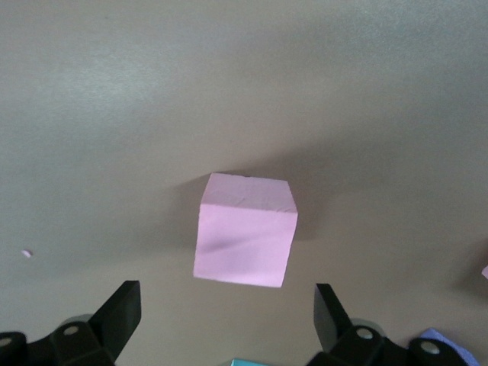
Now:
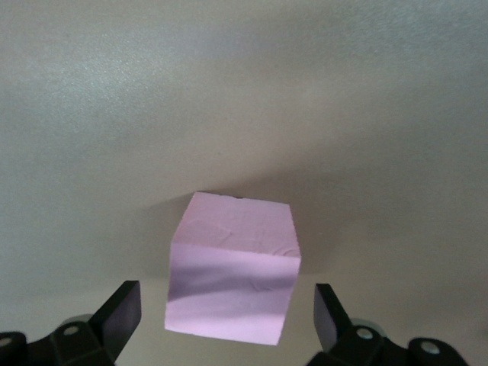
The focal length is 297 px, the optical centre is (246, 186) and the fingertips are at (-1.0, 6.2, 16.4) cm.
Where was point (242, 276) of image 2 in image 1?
[253, 229]
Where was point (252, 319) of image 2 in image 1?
[261, 265]
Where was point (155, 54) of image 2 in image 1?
[180, 63]
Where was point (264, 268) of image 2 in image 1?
[270, 222]
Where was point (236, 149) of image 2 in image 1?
[245, 137]
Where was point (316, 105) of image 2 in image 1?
[306, 101]
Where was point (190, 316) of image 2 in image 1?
[213, 263]
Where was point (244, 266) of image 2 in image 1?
[255, 221]
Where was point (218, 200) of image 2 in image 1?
[231, 178]
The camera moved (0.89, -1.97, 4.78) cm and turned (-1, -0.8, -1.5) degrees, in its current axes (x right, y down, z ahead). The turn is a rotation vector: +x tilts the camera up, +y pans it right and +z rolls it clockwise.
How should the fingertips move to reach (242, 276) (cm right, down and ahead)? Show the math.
In image 1: (253, 229)
Lens distortion: small
Corrected for the turn = (253, 229) rotated by (1, 0.8, 1.5) degrees = (256, 224)
Parallax in y = 224 - 276 = -52 px
Pixels from centre = 224 - 186 = 38 px
Depth = (focal length * move down - pixels from centre * move ahead) / parallax = (297 * (-1.97) - 38 * 4.78) / (-52) = (-585.09 - 181.64) / (-52) = -766.73 / (-52) = 14.7 cm
Right of the camera = (x - centre x) * depth / focal length = (242 - 246) * 14.7 / 297 = -0.2 cm
Down from the camera = (y - centre y) * depth / focal length = (276 - 186) * 14.7 / 297 = 4.5 cm
Offset = (right, down, depth) - fingertips = (-0.2, 4.5, 14.7) - (-1.0, 6.2, 16.4) = (0.8, -1.7, -1.7) cm
Is that point where the fingertips would close? no
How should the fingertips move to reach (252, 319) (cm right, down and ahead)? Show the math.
In image 1: (261, 265)
Lens distortion: small
Corrected for the turn = (261, 265) rotated by (1, 0.8, 1.5) degrees = (263, 260)
Parallax in y = 260 - 319 = -59 px
Pixels from centre = 260 - 186 = 74 px
Depth = (focal length * move down - pixels from centre * move ahead) / parallax = (297 * (-1.97) - 74 * 4.78) / (-59) = (-585.09 - 353.72) / (-59) = -938.81 / (-59) = 15.9 cm
Right of the camera = (x - centre x) * depth / focal length = (252 - 246) * 15.9 / 297 = 0.3 cm
Down from the camera = (y - centre y) * depth / focal length = (319 - 186) * 15.9 / 297 = 7.1 cm
Offset = (right, down, depth) - fingertips = (0.3, 7.1, 15.9) - (-1.0, 6.2, 16.4) = (1.3, 0.9, -0.5) cm
Is that point where the fingertips would close? yes
